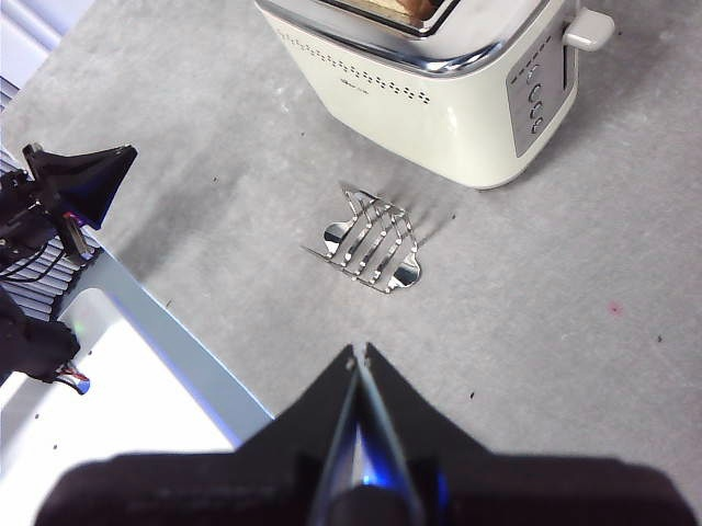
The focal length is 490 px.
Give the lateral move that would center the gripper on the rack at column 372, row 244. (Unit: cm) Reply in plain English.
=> The lateral move that lines the hand up with the rack at column 372, row 244 is 1.2 cm right.
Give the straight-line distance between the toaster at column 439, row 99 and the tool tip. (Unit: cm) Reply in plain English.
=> The separation between the fingertips and the toaster at column 439, row 99 measures 26.7 cm.
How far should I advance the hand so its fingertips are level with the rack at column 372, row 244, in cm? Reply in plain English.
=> Only counting the approach direction, the rack at column 372, row 244 is forward of the fingertip plane by 36.0 cm.
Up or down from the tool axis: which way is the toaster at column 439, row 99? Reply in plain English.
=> In the gripper's frame, pointing straight at the toaster at column 439, row 99 requires the gripper to move up.
